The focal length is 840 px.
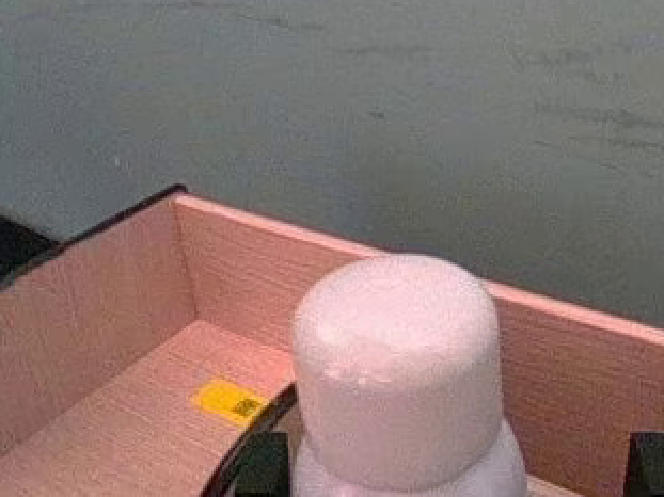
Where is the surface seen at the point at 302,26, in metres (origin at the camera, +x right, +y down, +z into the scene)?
(-0.012, -0.093, 0.351)

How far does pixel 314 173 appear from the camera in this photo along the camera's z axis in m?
0.390

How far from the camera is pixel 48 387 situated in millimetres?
293

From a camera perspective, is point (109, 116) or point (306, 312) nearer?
point (306, 312)

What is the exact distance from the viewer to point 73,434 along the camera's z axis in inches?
11.42

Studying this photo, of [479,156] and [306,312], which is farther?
[479,156]

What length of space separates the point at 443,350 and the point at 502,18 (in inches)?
7.25

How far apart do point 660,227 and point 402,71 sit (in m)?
0.115

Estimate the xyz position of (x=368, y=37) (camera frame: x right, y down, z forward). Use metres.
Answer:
(0.015, -0.084, 0.329)

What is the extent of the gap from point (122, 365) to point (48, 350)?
3.3 centimetres

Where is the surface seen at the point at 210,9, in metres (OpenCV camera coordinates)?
(-0.055, -0.110, 0.385)

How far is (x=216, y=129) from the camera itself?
0.424 metres

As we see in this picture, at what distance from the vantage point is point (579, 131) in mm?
284

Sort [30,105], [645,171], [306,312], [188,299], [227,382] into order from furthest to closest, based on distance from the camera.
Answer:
1. [30,105]
2. [188,299]
3. [227,382]
4. [645,171]
5. [306,312]

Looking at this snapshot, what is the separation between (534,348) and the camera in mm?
237

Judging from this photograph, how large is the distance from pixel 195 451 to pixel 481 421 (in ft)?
0.509

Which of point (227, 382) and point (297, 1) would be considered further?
point (297, 1)

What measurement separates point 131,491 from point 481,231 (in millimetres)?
161

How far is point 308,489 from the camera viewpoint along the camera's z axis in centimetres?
15.3

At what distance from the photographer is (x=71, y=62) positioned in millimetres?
489

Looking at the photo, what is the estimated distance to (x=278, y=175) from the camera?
1.339 feet

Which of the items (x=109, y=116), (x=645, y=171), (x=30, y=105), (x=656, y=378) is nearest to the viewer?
(x=656, y=378)

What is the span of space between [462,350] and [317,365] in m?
0.024
